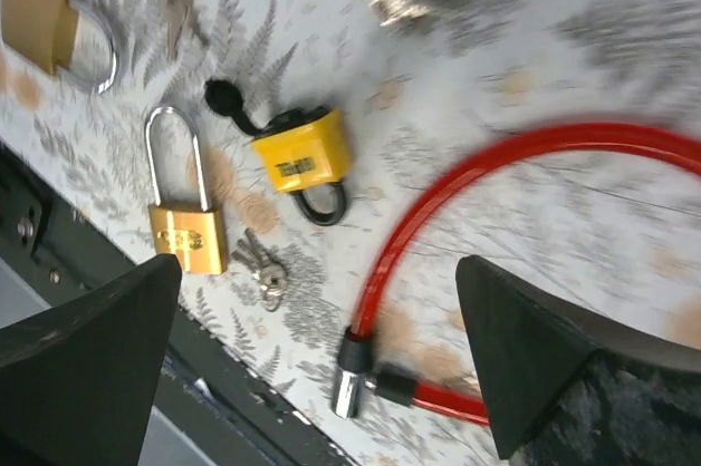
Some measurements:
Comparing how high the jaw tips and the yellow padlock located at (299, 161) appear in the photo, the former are lower.
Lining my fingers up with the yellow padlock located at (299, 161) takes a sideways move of 1.1 centimeters left.
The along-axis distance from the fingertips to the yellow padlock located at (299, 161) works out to 10.1 centimeters.
